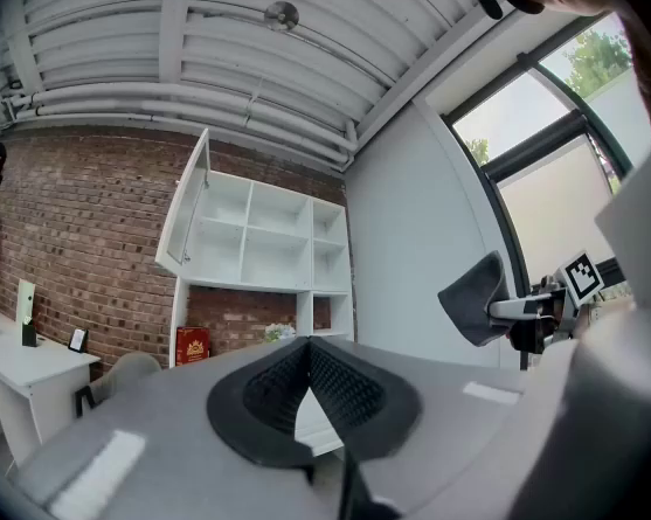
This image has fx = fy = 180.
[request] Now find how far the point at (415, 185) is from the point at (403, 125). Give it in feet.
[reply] 2
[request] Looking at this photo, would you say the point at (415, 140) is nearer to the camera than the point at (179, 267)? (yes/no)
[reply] no
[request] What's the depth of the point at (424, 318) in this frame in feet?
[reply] 3
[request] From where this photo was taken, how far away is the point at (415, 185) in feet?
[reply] 4
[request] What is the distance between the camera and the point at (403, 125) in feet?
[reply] 4
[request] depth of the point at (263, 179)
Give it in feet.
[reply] 5
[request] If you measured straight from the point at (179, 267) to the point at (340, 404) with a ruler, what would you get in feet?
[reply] 3
